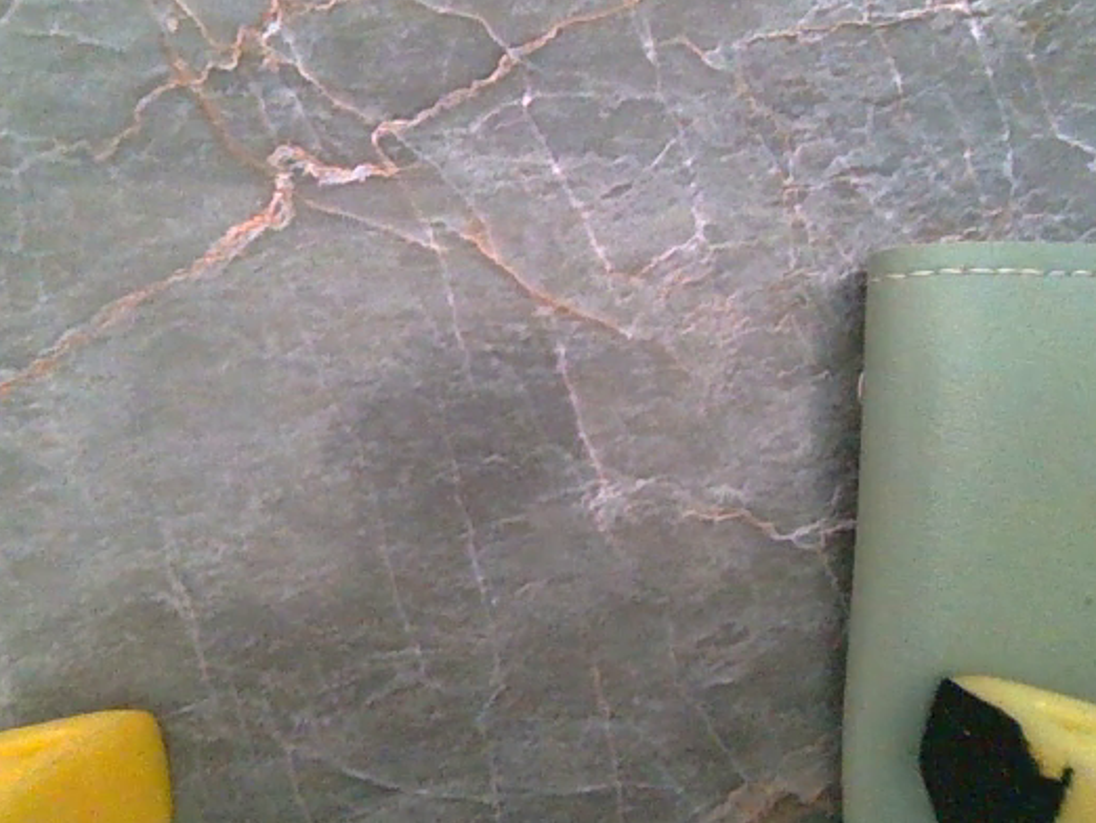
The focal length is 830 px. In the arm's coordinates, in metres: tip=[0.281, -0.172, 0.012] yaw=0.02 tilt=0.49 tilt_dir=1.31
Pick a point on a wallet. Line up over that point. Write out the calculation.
Wallet: at (1036, 479)
Going straight down, the gripper lands at: (534, 710)
Gap right in the image ~ 0.054 m
Gap up in the image ~ 0.027 m
Image right, in the arm's axes = (cos(yaw), sin(yaw)) = (cos(0.02), sin(0.02)) = (1.000, 0.020)
Image up, in the arm's axes = (-sin(yaw), cos(yaw)) = (-0.020, 1.000)
Move = gap right * image right + gap up * image up = 0.054 * (1.000, 0.020) + 0.027 * (-0.020, 1.000) = (0.053, 0.028) m
Goal = tip + move = (0.281, -0.172) + (0.053, 0.028) = (0.334, -0.144) m
Length of the move = sqrt(0.053**2 + 0.028**2) = 0.060 m
Lined up to begin with (within 0.02 m)? 0.060 >= 0.02, so no
